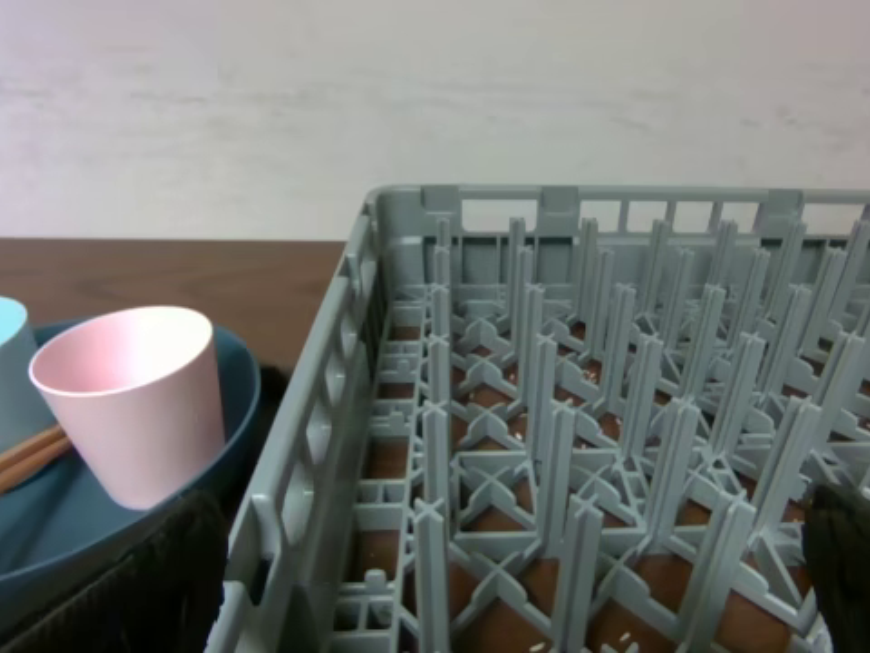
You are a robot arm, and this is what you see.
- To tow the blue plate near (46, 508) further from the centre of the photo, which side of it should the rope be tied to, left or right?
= left
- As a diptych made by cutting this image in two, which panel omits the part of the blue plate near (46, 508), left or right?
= right
